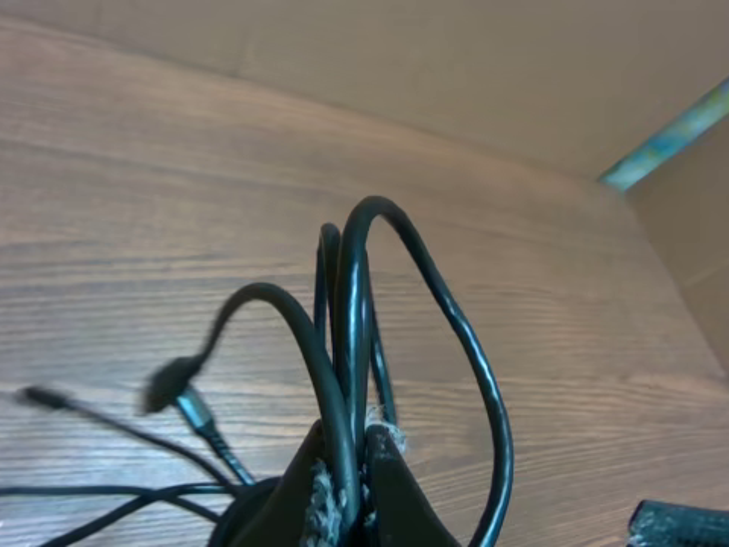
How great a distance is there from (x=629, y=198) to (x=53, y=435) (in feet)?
3.154

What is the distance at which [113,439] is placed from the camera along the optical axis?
32.7 cm

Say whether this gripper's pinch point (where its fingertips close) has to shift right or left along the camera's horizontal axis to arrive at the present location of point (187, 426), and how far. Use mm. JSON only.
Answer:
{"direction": "left", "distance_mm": 126}

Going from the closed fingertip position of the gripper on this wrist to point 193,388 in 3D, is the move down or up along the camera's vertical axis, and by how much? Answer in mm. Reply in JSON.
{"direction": "down", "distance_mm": 53}

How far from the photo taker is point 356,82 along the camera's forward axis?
0.627 metres

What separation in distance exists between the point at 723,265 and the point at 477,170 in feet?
1.393

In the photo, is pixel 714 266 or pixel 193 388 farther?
pixel 714 266

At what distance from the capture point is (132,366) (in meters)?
0.358

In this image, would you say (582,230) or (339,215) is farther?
(582,230)

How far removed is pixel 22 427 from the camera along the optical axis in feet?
1.005

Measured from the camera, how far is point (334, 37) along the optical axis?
568 millimetres

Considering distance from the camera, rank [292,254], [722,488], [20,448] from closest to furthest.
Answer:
[20,448], [292,254], [722,488]

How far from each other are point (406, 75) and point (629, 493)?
0.551m

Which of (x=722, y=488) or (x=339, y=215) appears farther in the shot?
(x=722, y=488)

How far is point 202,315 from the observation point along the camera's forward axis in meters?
0.404

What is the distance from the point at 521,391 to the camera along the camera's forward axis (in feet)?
1.744

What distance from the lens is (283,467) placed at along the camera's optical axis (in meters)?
0.372

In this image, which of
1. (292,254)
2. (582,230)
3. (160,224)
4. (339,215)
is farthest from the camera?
(582,230)

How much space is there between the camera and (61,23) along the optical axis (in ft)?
1.611

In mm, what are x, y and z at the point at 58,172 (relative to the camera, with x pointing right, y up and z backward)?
(-258, 85, -410)

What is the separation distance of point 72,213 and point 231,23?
0.902 ft

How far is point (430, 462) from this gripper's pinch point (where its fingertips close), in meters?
0.367

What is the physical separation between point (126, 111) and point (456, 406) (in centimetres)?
43.1

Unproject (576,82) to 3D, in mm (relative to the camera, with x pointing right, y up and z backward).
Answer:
(300, 270, -700)

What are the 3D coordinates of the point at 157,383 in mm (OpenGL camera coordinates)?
(-152, -81, -359)

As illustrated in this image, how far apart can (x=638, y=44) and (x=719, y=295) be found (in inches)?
16.04

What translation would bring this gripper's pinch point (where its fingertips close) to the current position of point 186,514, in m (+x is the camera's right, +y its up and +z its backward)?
(-0.117, -0.126, -0.229)
